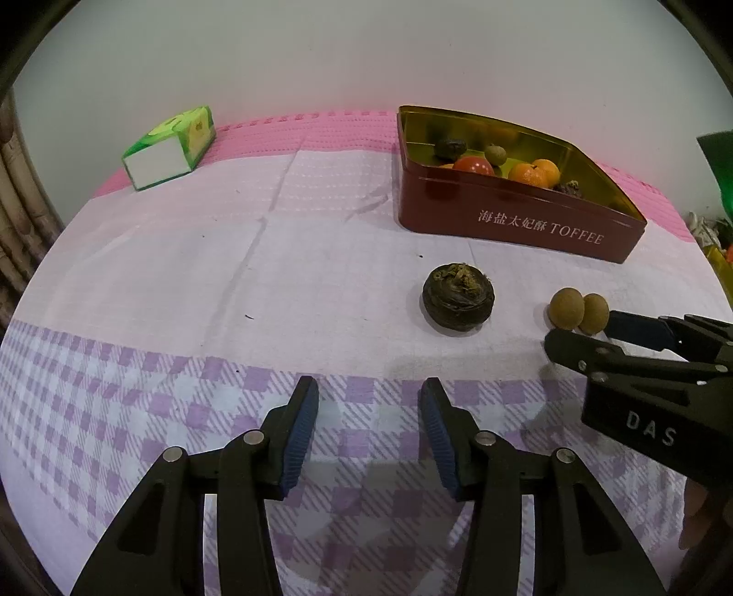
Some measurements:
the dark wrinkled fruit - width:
1.5 in
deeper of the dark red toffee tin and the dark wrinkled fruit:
The dark red toffee tin
